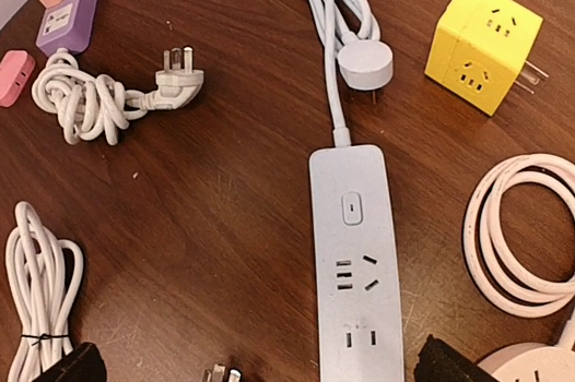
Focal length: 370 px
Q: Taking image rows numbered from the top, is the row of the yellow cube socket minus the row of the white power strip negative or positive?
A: negative
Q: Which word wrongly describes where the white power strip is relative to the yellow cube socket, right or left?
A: right
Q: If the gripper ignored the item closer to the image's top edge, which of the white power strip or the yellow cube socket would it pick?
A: the white power strip
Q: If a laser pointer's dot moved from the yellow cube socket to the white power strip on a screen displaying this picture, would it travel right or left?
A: left
